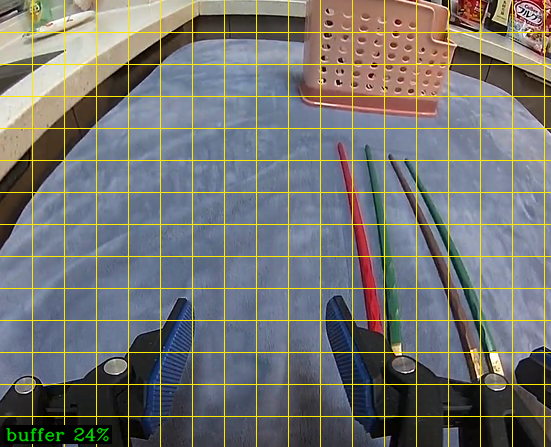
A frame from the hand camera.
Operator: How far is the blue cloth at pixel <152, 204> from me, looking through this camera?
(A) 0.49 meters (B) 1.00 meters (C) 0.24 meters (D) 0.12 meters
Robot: C
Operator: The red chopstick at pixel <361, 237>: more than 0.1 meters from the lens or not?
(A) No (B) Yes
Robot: B
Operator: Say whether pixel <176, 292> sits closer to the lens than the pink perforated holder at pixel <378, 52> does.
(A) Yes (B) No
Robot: A
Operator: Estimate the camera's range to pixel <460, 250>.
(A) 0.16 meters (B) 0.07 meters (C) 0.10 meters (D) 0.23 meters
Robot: D
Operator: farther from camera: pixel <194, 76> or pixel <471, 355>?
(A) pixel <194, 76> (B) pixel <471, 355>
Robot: A
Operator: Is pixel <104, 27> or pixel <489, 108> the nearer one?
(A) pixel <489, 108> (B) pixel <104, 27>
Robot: A
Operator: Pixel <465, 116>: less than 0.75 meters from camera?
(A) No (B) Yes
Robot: B
